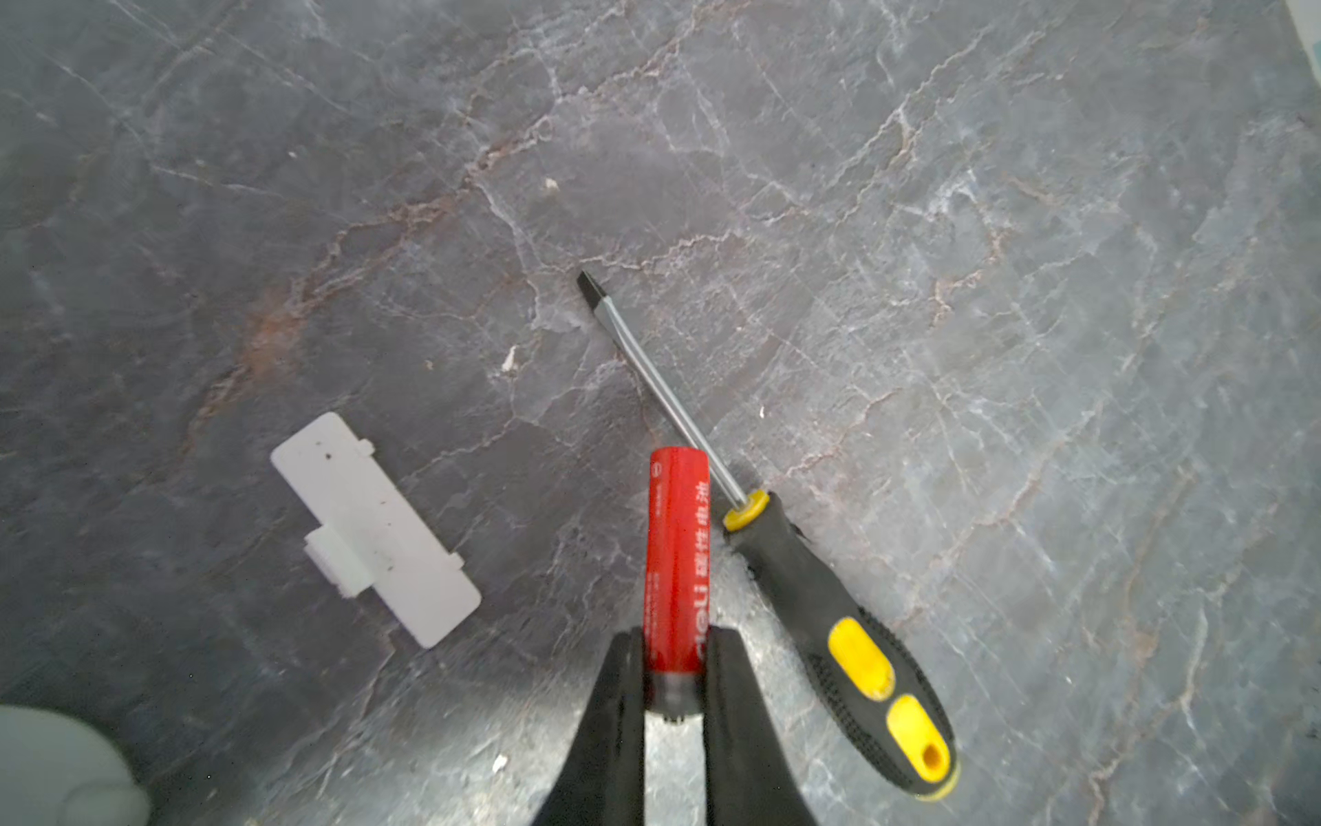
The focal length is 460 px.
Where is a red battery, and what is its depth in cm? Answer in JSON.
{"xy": [676, 604], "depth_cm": 8.1}
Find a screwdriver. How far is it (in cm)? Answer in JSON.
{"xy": [864, 675], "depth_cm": 11.7}
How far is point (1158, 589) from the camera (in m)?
0.172
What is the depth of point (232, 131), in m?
0.112
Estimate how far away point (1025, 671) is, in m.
0.155
